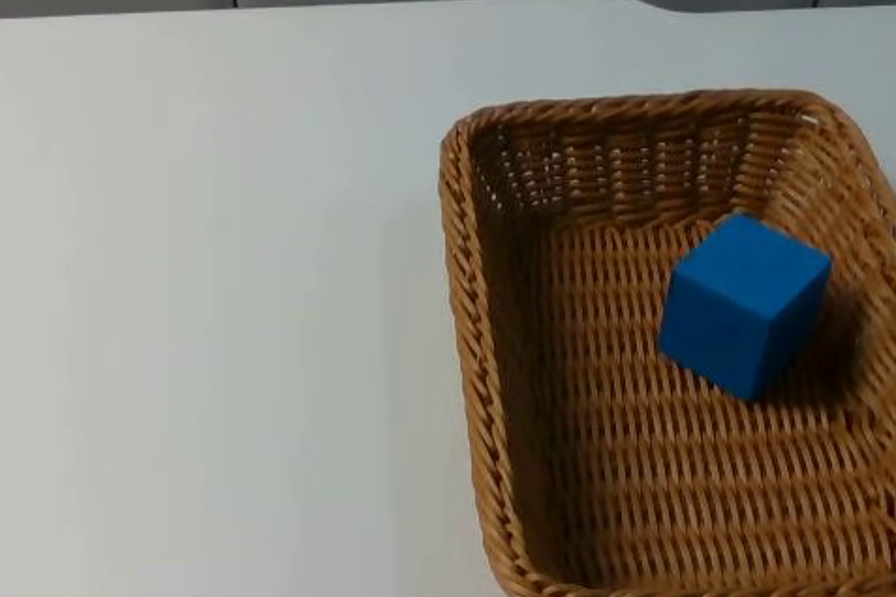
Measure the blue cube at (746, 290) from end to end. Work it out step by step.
Actual span ≈ 7.0 cm
Endpoints: (704, 375), (777, 231)
Span in pixels = √((777 − 704)² + (375 − 231)²) = 161 px
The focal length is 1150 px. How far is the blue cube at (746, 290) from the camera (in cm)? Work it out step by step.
Distance = focal length × actual span / span in pixels = 1150 × 7.0 / 161 = 50.0 cm
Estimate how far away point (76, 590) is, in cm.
47.1
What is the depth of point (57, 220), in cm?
62.6
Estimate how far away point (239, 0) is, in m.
0.825
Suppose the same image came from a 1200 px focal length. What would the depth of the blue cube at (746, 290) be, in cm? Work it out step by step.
Distance = focal length × actual span / span in pixels = 1200 × 7.0 / 161 = 52.2 cm
